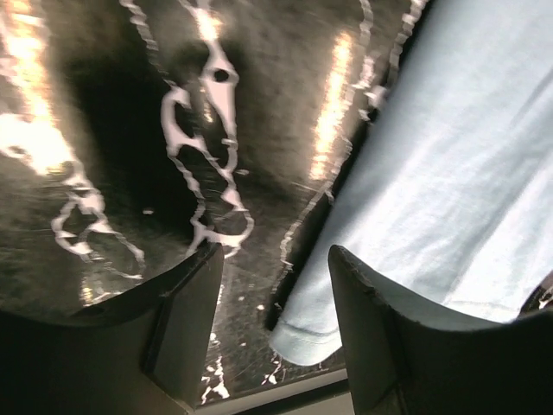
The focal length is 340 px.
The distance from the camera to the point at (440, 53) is 5.3in.
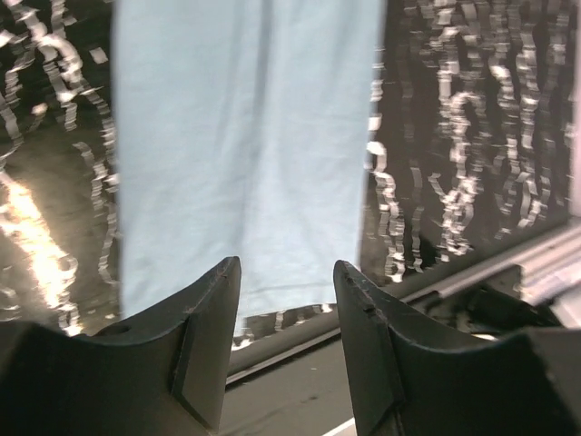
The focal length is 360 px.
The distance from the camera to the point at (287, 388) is 15.9in.
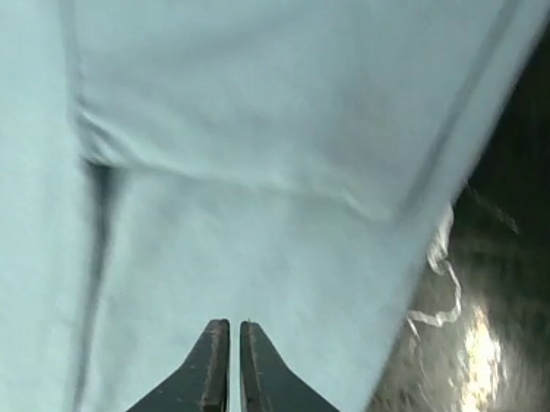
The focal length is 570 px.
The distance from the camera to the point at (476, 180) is 7.4in.
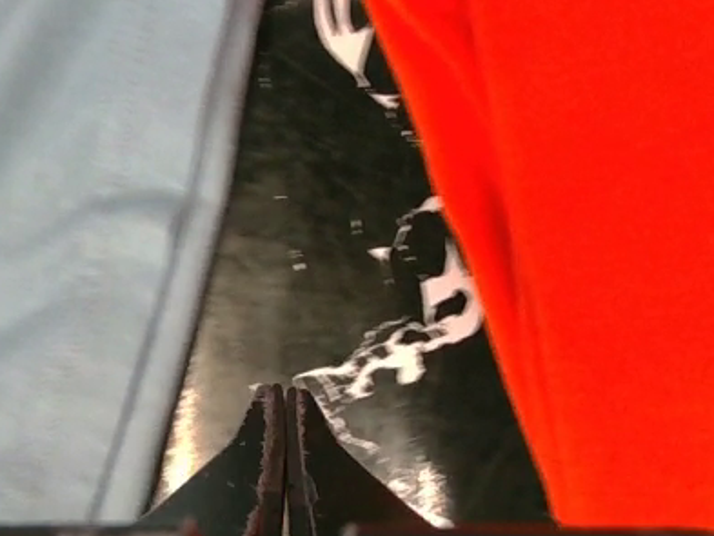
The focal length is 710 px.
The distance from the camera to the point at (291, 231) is 7.5in.
